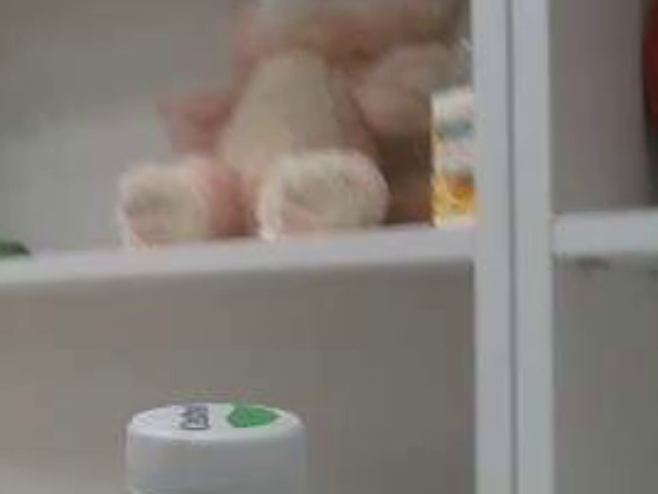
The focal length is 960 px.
[request] Say whether pixel column 300, row 40 is located less than 50 centimeters from the camera that shot this.
[reply] no
[request] Camera distance of pixel column 249, row 70?
[reply] The depth of pixel column 249, row 70 is 76.8 centimeters.
[request] Determine the distance from pixel column 77, row 438 to pixel column 300, row 40.
[reply] Measured point to point, pixel column 77, row 438 and pixel column 300, row 40 are 48.7 centimeters apart.
[request] Could you estimate how far pixel column 224, row 133 is from the camera?
[reply] Looking through the camera, pixel column 224, row 133 is about 75.0 centimeters away.
[request] What's the z-distance of pixel column 77, row 438 from the camera?
[reply] Pixel column 77, row 438 sits 96.6 centimeters from the camera.
